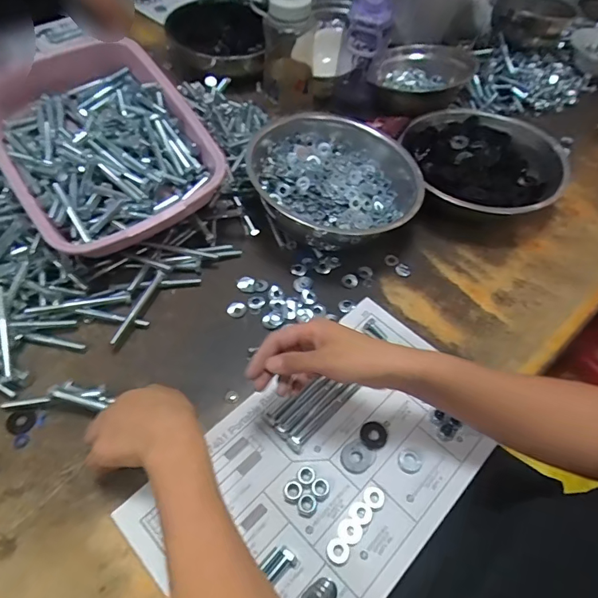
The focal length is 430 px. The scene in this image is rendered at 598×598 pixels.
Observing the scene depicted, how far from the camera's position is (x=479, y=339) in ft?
1.831

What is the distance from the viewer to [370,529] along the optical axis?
0.420 m

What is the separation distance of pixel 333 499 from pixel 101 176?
0.469 metres

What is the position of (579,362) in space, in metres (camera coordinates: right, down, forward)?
(0.799, 0.182, 1.232)

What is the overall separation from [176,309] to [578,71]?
99.2 cm

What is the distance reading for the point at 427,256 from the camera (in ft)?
2.105

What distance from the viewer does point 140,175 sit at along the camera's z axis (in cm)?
56.6

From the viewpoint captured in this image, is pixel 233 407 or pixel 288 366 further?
pixel 233 407

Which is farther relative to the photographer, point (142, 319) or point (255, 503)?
point (142, 319)

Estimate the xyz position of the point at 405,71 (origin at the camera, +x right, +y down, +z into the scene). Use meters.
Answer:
(0.212, -0.454, 0.864)

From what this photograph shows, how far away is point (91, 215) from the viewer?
1.738 feet

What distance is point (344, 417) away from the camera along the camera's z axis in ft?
1.585

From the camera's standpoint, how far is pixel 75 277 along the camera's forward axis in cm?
55.0

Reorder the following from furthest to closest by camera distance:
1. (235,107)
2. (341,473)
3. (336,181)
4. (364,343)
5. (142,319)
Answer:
(235,107) > (336,181) > (142,319) > (341,473) > (364,343)

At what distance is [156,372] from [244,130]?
43.0 cm

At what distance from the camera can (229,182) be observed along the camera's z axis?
2.000 feet

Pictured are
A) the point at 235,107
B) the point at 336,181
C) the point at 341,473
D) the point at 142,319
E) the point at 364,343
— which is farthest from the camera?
the point at 235,107

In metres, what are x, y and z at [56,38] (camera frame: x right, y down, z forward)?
(-0.533, -0.574, 0.954)

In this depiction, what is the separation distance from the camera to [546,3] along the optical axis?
112.1 cm

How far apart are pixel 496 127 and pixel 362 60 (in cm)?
26.2

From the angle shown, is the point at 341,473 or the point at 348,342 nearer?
the point at 348,342

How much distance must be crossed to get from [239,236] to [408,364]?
0.350 m

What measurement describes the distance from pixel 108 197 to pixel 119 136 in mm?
94
